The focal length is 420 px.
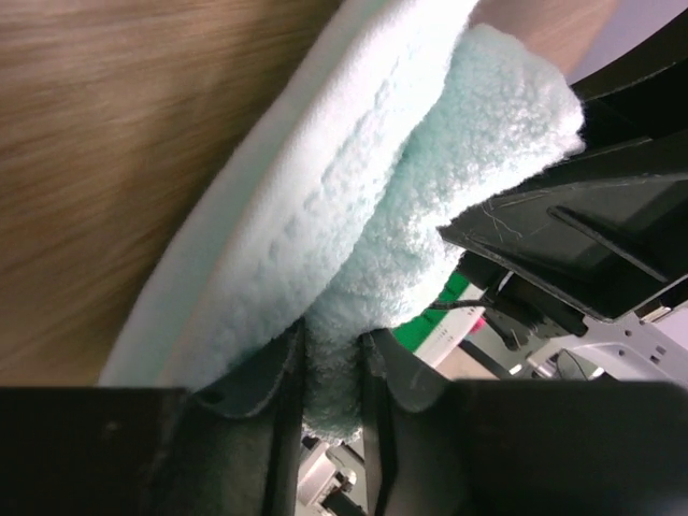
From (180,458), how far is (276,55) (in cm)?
6.4

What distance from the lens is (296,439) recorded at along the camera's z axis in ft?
0.300

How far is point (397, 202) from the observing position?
0.362 ft

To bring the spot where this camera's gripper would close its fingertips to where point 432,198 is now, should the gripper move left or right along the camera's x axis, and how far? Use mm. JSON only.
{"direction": "right", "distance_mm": 26}

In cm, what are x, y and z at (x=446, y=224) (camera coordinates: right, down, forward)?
(2.9, -1.0, 11.9)

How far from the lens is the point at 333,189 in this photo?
9.2 centimetres

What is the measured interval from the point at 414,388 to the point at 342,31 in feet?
0.217

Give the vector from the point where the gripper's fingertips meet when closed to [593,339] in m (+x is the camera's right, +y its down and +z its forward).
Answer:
(0.226, 0.052, 0.224)

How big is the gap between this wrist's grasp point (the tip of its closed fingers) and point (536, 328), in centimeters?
30.7

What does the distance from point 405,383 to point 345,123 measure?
2.03 inches

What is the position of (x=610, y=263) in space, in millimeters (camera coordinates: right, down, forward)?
(95, 1, 150)

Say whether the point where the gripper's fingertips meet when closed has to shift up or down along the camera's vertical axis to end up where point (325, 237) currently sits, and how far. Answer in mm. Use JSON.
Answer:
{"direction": "up", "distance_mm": 24}

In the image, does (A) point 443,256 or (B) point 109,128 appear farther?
(A) point 443,256

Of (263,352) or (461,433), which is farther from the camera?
(263,352)

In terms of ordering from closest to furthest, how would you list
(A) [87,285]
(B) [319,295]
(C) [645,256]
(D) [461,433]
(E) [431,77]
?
1. (D) [461,433]
2. (A) [87,285]
3. (E) [431,77]
4. (B) [319,295]
5. (C) [645,256]

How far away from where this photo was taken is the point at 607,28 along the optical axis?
51.0 centimetres

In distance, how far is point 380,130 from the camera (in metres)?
0.091

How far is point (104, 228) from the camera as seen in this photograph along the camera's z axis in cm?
6.5

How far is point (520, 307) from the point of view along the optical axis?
0.388 meters

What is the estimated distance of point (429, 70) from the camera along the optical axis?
0.093 m

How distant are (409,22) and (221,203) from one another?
0.163 ft

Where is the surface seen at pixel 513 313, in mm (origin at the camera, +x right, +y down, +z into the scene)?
(156, 49, 390)

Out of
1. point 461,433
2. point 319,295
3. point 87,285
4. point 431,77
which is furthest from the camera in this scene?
point 319,295

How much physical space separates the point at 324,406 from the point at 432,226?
0.063 m

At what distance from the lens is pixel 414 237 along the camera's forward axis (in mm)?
115

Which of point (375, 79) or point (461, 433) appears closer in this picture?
point (461, 433)

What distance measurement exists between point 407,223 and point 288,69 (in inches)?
2.00
